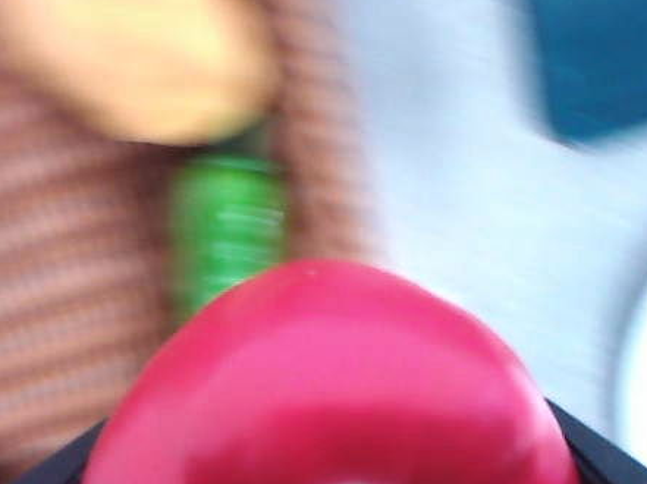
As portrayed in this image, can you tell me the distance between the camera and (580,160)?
280mm

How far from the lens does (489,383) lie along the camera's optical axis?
81mm

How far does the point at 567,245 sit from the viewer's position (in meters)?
0.28

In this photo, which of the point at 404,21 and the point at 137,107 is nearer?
the point at 137,107

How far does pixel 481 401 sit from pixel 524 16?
0.24m

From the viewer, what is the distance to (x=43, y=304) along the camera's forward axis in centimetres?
25.6

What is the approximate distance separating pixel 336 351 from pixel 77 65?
162 millimetres

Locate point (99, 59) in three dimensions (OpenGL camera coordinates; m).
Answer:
(-0.067, 0.055, -0.204)

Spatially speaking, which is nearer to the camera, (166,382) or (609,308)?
(166,382)

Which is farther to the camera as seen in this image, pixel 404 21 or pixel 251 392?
pixel 404 21

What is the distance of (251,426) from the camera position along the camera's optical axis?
75mm

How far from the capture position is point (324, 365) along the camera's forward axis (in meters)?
0.08

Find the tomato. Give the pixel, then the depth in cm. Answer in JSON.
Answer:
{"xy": [333, 423], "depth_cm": 7.4}

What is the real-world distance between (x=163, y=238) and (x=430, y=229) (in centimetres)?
10.7

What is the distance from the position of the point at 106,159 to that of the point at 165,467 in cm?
20.0

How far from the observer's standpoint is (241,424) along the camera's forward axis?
0.07 metres

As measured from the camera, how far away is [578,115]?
27.7 cm

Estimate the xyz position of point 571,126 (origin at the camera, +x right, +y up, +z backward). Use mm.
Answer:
(103, 48, -277)
